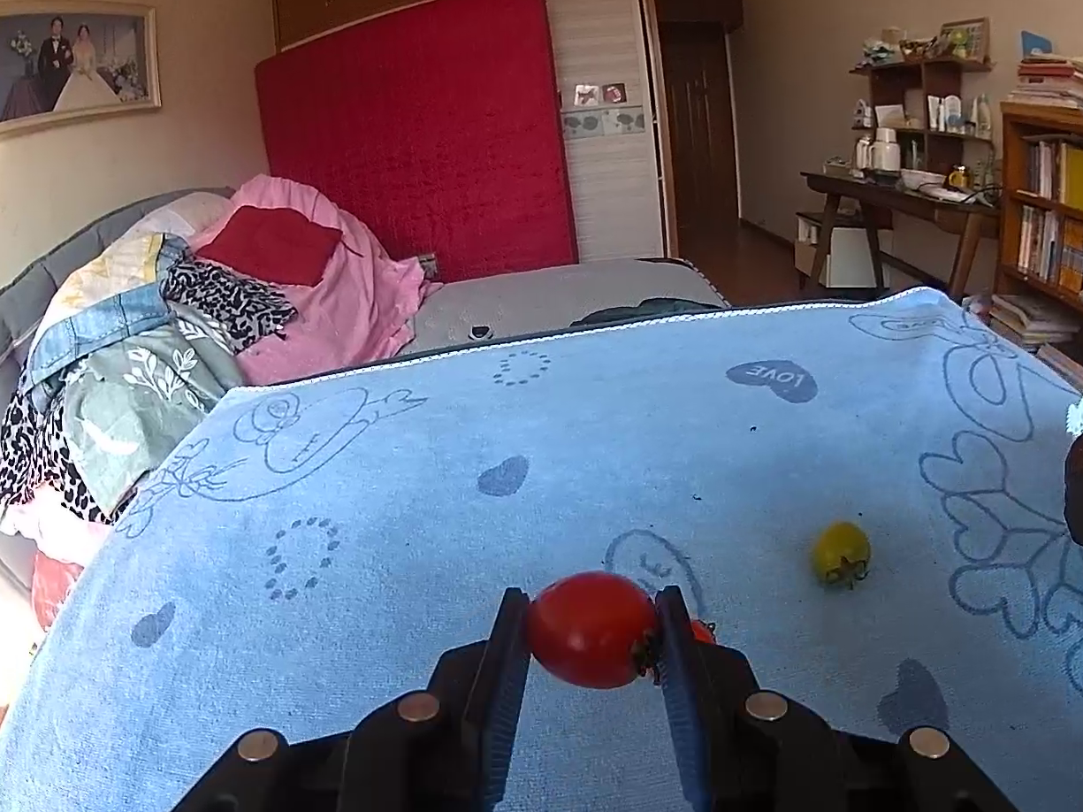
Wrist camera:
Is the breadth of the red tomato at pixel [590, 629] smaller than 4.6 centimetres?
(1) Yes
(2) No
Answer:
1
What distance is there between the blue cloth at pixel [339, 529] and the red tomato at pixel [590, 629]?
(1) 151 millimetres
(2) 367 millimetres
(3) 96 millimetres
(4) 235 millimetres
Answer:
4
